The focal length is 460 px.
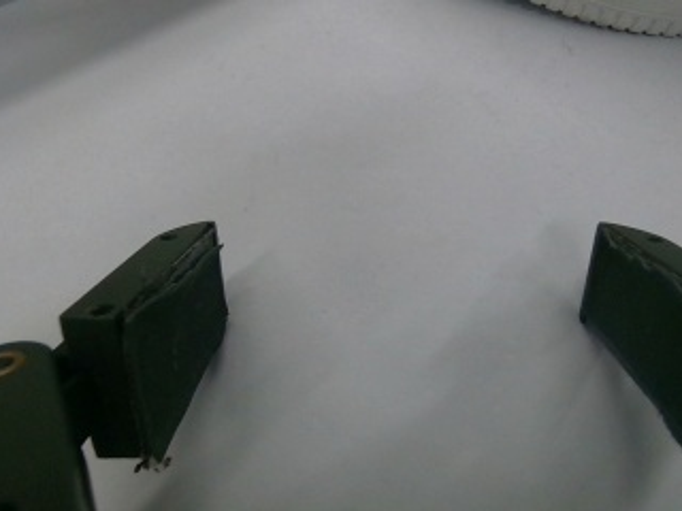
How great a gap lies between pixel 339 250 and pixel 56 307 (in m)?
0.065

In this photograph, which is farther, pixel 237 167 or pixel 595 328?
pixel 237 167

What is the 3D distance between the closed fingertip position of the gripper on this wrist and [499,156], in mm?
40

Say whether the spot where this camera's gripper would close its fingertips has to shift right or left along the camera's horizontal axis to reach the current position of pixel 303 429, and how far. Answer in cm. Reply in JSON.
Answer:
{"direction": "left", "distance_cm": 2.0}

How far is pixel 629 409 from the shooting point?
92mm

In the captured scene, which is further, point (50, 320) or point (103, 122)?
point (103, 122)

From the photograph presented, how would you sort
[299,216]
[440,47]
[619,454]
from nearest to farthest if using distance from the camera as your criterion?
[619,454]
[299,216]
[440,47]

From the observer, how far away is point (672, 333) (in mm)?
65

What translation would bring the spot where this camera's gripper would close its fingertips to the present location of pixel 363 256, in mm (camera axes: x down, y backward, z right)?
(5, -3, -7)

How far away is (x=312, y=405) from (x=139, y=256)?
0.146 ft

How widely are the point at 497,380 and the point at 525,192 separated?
0.049 metres

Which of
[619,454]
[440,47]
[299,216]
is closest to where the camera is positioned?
[619,454]

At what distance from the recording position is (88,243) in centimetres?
11.5

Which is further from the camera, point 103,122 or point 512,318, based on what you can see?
point 103,122

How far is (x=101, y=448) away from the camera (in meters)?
0.065

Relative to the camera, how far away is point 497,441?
0.297 feet

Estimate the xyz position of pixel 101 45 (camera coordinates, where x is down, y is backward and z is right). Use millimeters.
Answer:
(-64, -145, -72)

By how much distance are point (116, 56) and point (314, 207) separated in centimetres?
8.2

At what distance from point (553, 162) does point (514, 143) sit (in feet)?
0.037

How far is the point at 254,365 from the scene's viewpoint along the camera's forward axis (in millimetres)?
100

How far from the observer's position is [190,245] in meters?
0.082

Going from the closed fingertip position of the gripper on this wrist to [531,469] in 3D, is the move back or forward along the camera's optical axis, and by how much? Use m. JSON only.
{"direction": "back", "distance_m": 0.019}

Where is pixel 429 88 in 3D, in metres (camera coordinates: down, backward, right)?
(-0.049, -0.133, 0.026)

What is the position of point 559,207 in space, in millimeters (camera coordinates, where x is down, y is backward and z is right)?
(-12, -113, 56)

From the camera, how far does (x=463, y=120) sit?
0.127m

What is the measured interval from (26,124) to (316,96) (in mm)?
80

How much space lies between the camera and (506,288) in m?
0.105
